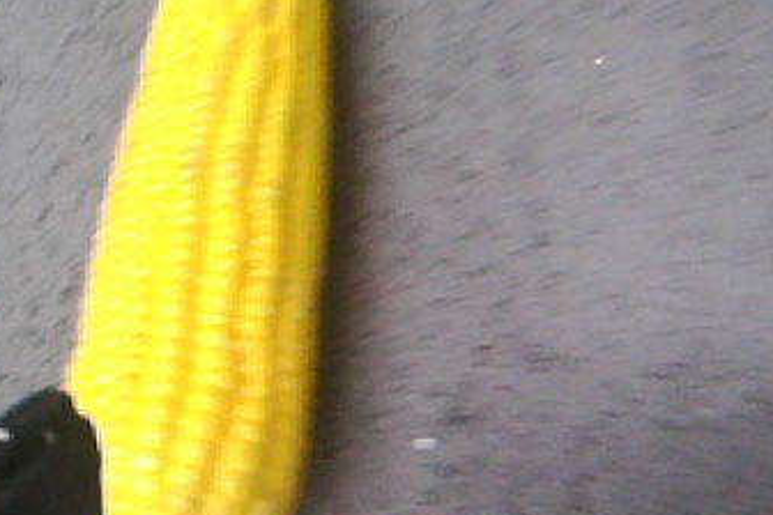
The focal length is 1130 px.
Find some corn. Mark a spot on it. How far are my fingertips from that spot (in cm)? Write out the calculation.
Where the fingertips would meet: pixel (468, 465), depth ≈ 11.7 cm
Corn: pixel (194, 364), depth ≈ 22.7 cm
Forward = object depth - fingertip depth = 22.7 - 11.7 = 11.0 cm
Right of the fingertips ≈ -5.2 cm
Down from the fingertips ≈ 1.0 cm
Total distance = √(forward² + right² + down²) = √(11.0² + (-5.2)² + 1.0²) = 12.2 cm
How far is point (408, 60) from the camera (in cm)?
31.0
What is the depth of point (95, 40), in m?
0.327
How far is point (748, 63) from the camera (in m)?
0.295
